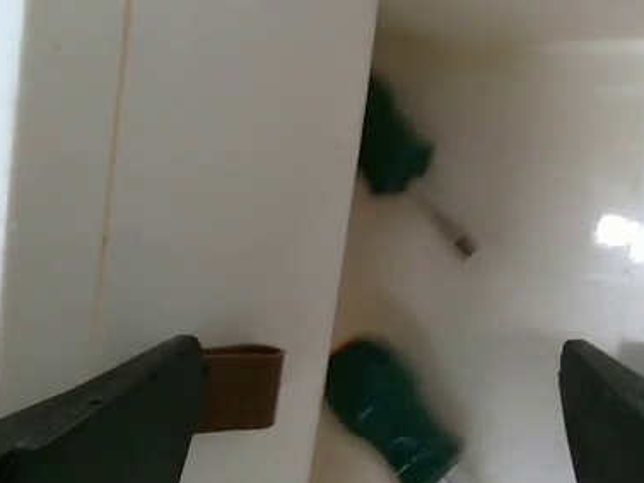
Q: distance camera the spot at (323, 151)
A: 19.4 centimeters
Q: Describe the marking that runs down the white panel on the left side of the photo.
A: A thin tan line
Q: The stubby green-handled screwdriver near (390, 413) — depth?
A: 25.3 centimeters
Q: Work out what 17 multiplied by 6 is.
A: 102
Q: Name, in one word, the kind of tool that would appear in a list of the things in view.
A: Screwdrivers
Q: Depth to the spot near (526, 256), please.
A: 28.3 centimeters
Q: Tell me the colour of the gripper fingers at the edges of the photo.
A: Black
